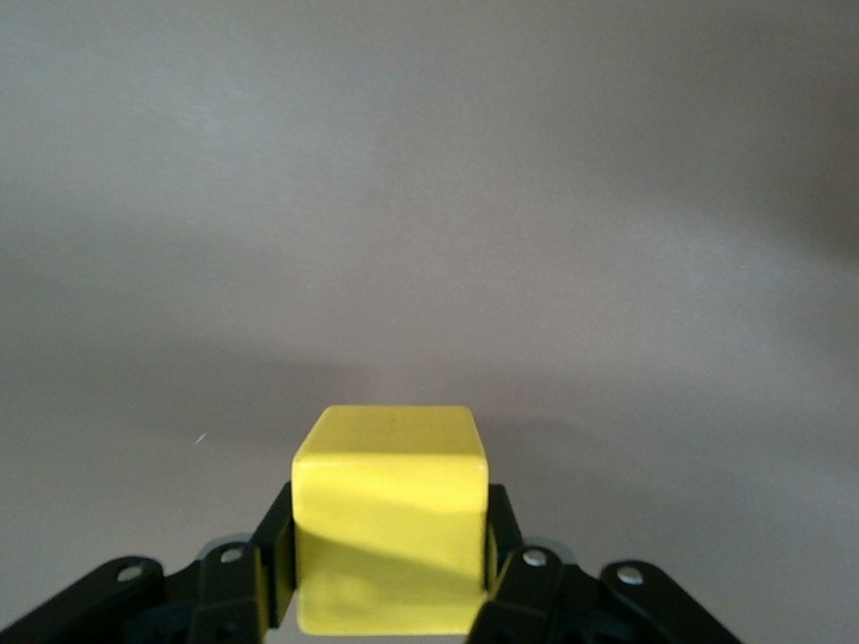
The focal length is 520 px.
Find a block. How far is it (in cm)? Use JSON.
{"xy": [388, 518], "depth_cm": 13.2}
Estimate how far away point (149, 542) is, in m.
0.28
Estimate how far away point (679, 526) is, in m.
0.27
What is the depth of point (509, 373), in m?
0.26
